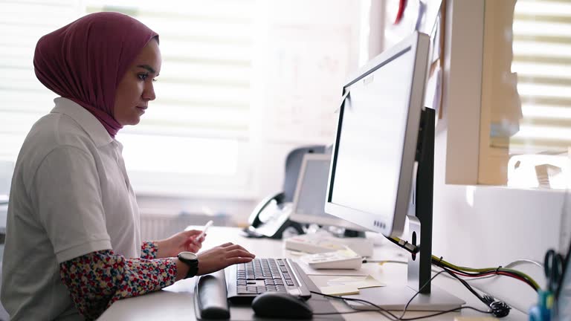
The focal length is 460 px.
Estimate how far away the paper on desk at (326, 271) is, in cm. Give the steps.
Opposite edges: (293, 262), (368, 274)
Physical size across the view ≈ 20.3 cm
Size in the image = √((368 − 293)² + (274 − 262)²) = 76 px
Depth = focal length × physical size ÷ size in the image = 460 × 20.3 ÷ 76 = 122.9 cm
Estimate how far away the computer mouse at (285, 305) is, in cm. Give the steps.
Opposite edges: (251, 306), (311, 308)
Physical size across the view ≈ 9.8 cm
Size in the image = √((311 − 251)² + (308 − 306)²) = 60 px
Depth = focal length × physical size ÷ size in the image = 460 × 9.8 ÷ 60 = 75.1 cm
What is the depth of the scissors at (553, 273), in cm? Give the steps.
Opposite edges: (554, 249), (552, 293)
Physical size across the view ≈ 5.5 cm
Size in the image = √((554 − 552)² + (293 − 249)²) = 44 px
Depth = focal length × physical size ÷ size in the image = 460 × 5.5 ÷ 44 = 57.5 cm
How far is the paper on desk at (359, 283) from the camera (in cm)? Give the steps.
Opposite edges: (328, 284), (381, 282)
Physical size across the view ≈ 12.3 cm
Size in the image = √((381 − 328)² + (284 − 282)²) = 53 px
Depth = focal length × physical size ÷ size in the image = 460 × 12.3 ÷ 53 = 106.8 cm
